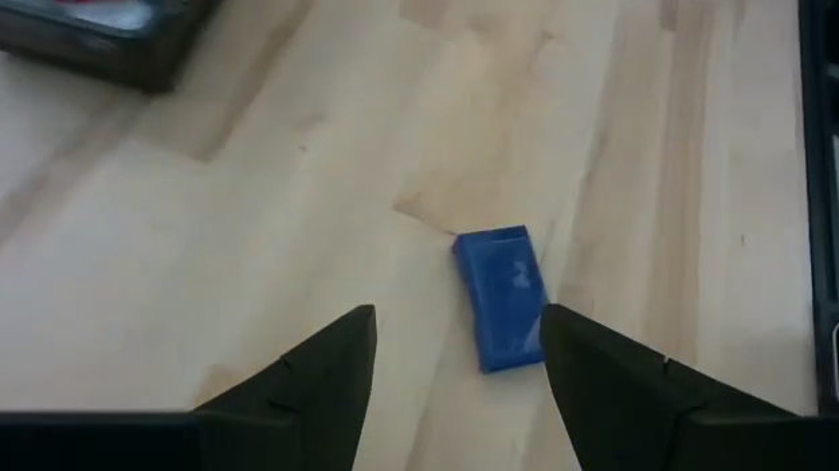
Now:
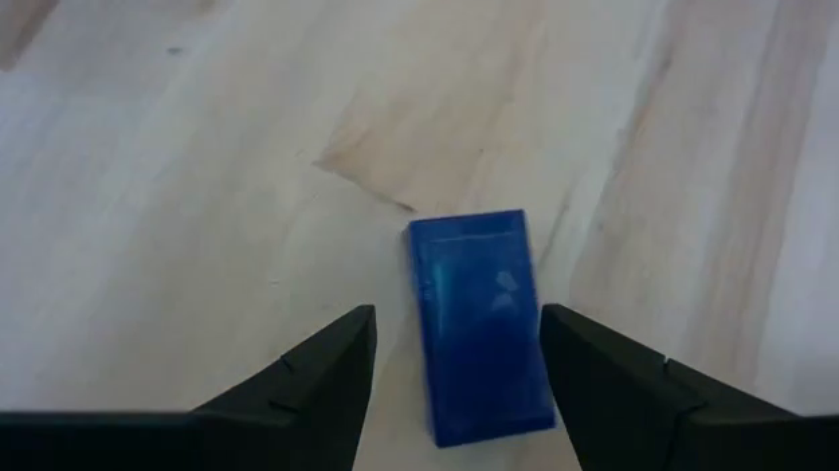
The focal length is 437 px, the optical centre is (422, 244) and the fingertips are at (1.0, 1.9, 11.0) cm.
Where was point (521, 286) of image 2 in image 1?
[531, 272]
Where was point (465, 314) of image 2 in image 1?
[498, 291]
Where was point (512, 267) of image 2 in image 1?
[524, 260]
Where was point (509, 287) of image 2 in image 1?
[524, 271]
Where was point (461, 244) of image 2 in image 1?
[490, 247]
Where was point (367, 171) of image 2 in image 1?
[424, 211]
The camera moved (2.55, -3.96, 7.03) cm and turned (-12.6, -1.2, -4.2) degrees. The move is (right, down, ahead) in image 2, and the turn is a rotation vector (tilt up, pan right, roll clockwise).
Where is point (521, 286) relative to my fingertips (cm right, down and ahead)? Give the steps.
Same point in image 1: (531, 272)
Lens distortion: small
Corrected for the turn = (531, 272) rotated by (12.6, 1.2, 4.2) degrees = (543, 184)
Shift in y = 184 − 286 = -102 px
Pixels from centre = 184 − 244 = -60 px
Depth = (focal length × move down − pixels from centre × move ahead) / shift = (437 × (-3.96) − (-60) × 7.03) / (-102) = (-1730.52 − (-421.8)) / (-102) = -1308.72 / (-102) = 12.8 cm
Right of the camera = (x − centre x) × depth / focal length = (521 − 422) × 12.8 / 437 = 2.9 cm
Down from the camera = (y − centre y) × depth / focal length = (286 − 244) × 12.8 / 437 = 1.2 cm
Offset = (right, down, depth) − fingertips = (2.9, 1.2, 12.8) − (1.0, 1.9, 11.0) = (1.9, -0.7, 1.8) cm
Between the fingers? no
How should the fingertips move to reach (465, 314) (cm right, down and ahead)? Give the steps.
Same point in image 1: (498, 291)
Lens distortion: small
Corrected for the turn = (498, 291) rotated by (12.6, 1.2, 4.2) degrees = (507, 200)
Shift in y = 200 − 314 = -114 px
Pixels from centre = 200 − 244 = -44 px
Depth = (focal length × move down − pixels from centre × move ahead) / shift = (437 × (-3.96) − (-44) × 7.03) / (-114) = (-1730.52 − (-309.32)) / (-114) = -1421.2 / (-114) = 12.5 cm
Right of the camera = (x − centre x) × depth / focal length = (465 − 422) × 12.5 / 437 = 1.2 cm
Down from the camera = (y − centre y) × depth / focal length = (314 − 244) × 12.5 / 437 = 2.0 cm
Offset = (right, down, depth) − fingertips = (1.2, 2.0, 12.5) − (1.0, 1.9, 11.0) = (0.2, 0.1, 1.5) cm
Between the fingers? maybe
